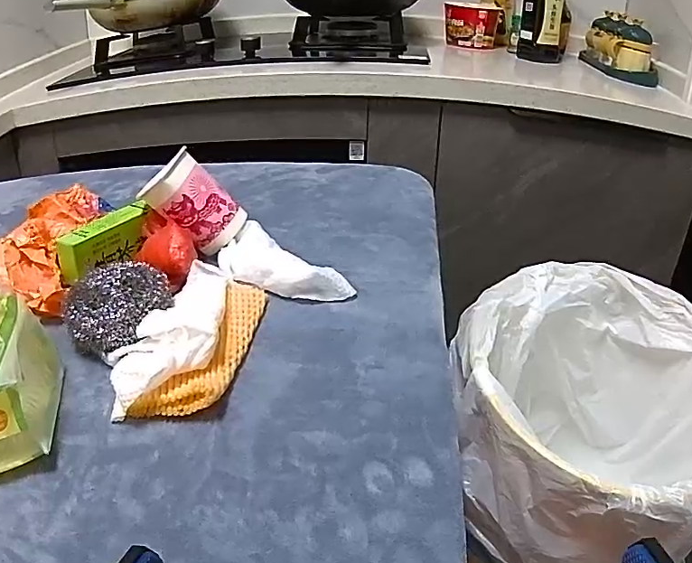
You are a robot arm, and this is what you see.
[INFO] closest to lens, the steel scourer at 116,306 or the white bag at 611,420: steel scourer
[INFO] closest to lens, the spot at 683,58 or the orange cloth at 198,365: orange cloth at 198,365
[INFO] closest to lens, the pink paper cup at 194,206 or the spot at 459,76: pink paper cup at 194,206
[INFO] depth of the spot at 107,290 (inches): 15
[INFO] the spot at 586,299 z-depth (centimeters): 47
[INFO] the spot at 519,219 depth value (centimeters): 99
